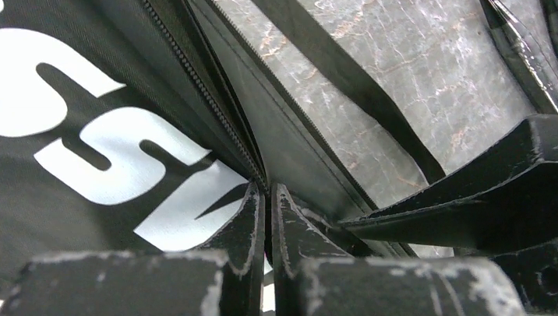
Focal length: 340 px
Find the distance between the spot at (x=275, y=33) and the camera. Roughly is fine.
198 millimetres
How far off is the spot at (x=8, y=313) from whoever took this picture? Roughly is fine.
31 millimetres
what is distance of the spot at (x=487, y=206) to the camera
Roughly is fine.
141 millimetres
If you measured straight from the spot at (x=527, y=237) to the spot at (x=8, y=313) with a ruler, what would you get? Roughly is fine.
163 millimetres
